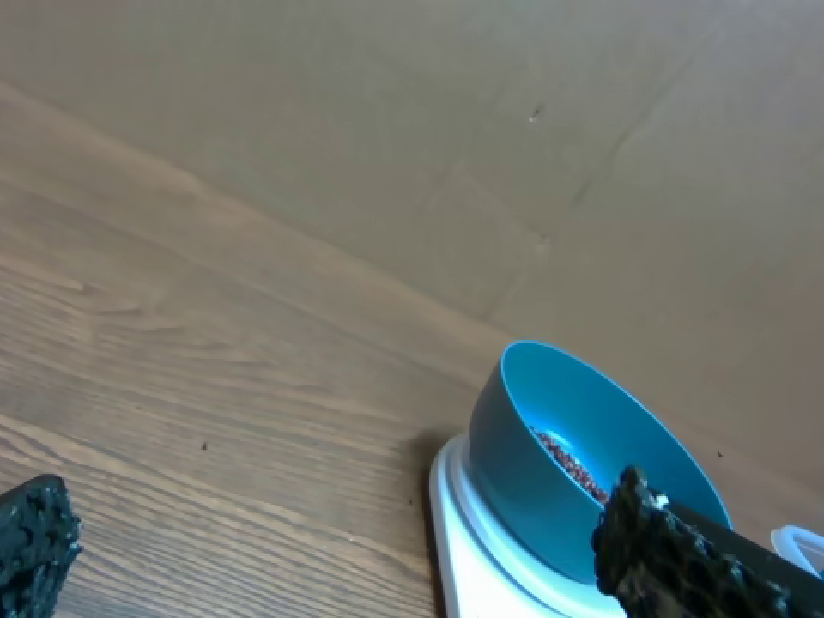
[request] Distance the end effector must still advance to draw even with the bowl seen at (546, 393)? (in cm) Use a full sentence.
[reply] The approach depth from the fingertips to the bowl seen at (546, 393) is about 28.1 cm.
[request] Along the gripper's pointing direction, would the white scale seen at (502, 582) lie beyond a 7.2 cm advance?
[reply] Yes.
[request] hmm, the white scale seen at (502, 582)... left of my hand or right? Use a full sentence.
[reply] In this image, the white scale seen at (502, 582) sits on the gripper's right.
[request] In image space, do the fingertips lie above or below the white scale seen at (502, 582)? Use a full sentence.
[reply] The fingertips appear above the white scale seen at (502, 582) in the image.
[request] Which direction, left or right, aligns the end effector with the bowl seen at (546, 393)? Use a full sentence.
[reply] Compared with the jaws, the bowl seen at (546, 393) is off to the right.
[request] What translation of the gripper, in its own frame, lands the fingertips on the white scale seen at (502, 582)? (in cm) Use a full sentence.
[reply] Using the gripper's own axes, the move from the fingertips to the white scale seen at (502, 582) is 8.7 cm to the right, 20.4 cm down and 14.3 cm forward.
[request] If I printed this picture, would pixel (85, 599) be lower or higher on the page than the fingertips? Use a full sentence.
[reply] Pixel (85, 599) is lower in the picture.
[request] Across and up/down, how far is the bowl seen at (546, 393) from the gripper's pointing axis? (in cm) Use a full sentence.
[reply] The alignment correction needed for the bowl seen at (546, 393) in the gripper frame is 15.0 cm to the right and 17.1 cm down.
